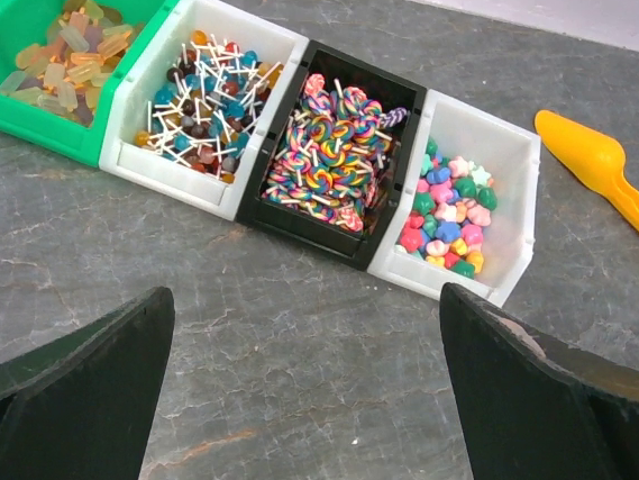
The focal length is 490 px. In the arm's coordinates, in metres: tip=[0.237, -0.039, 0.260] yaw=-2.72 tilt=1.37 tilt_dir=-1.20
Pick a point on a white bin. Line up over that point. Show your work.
White bin: pixel (473, 134)
Where the gripper would land: (235, 413)
Gap right in the picture ~ 0.212 m
Gap up in the picture ~ 0.256 m
Picture right, in the arm's axes = (cos(yaw), sin(yaw)) = (cos(-2.72), sin(-2.72)) = (-0.912, -0.409)
Picture up, in the arm's axes = (-sin(yaw), cos(yaw)) = (0.409, -0.912)
Move = gap right * picture right + gap up * picture up = 0.212 * (-0.912, -0.409) + 0.256 * (0.409, -0.912) = (-0.089, -0.320) m
Goal = tip + move = (0.237, -0.039) + (-0.089, -0.320) = (0.148, -0.359) m
Length of the move = sqrt((-0.089)**2 + (-0.320)**2) = 0.332 m
Already lined up (within 0.02 m)? 0.332 >= 0.02, so no
